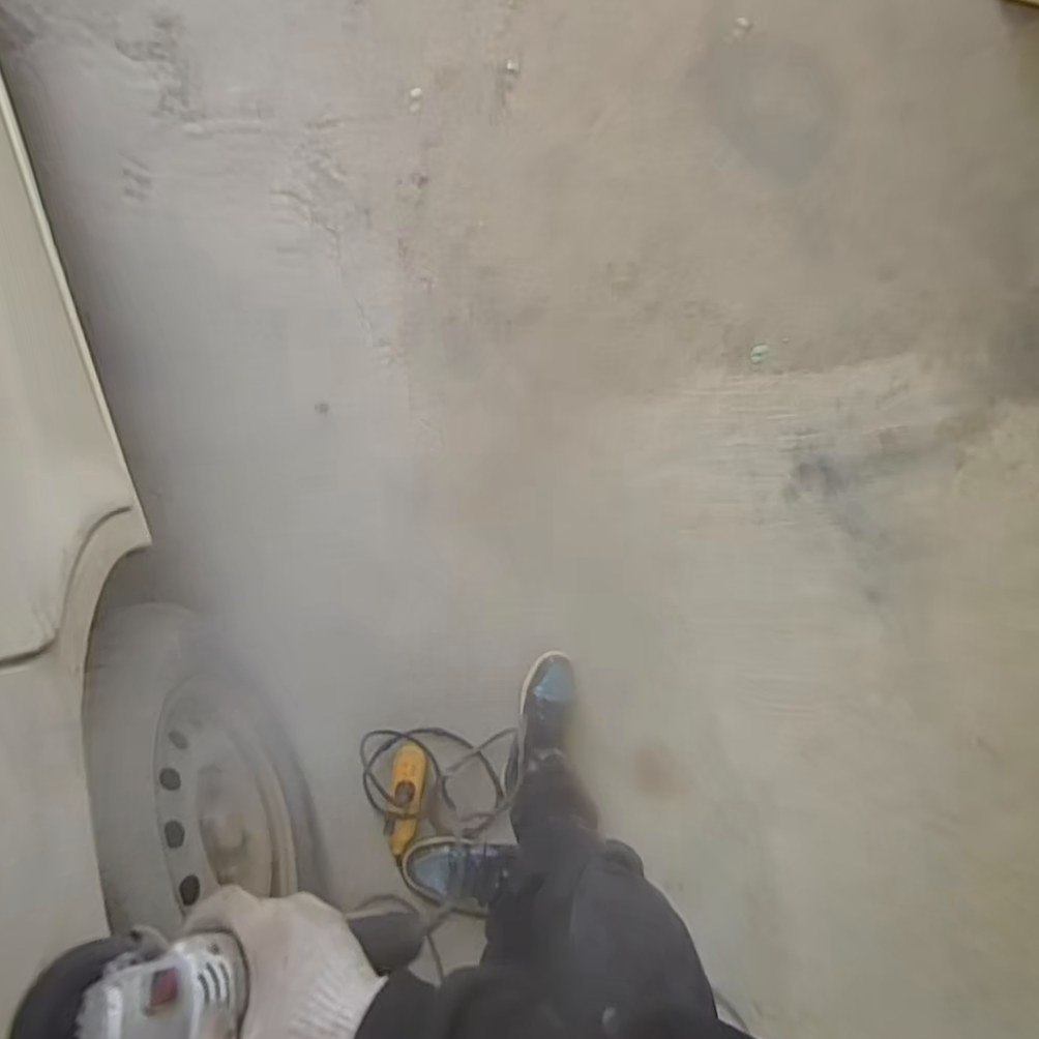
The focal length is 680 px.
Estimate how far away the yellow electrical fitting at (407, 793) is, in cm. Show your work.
Endpoints: (407, 741), (401, 858)
True size ≈ 18.7 cm
Size in pixels = sqrt((407 - 401)^2 + (858 - 741)^2) = 117 px
Depth = focal length * true size / size in pixels = 680 * 18.7 / 117 = 108.7 cm
